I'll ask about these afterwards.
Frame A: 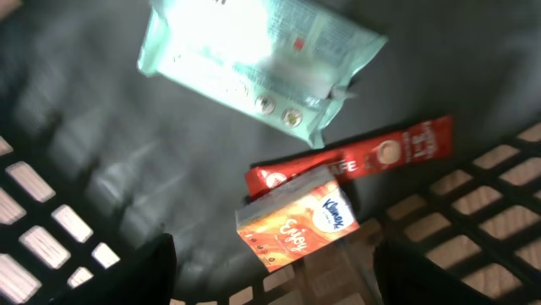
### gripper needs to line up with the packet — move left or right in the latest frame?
Right.

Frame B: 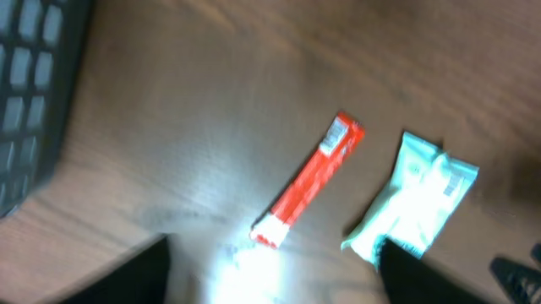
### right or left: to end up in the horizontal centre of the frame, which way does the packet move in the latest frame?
Left.

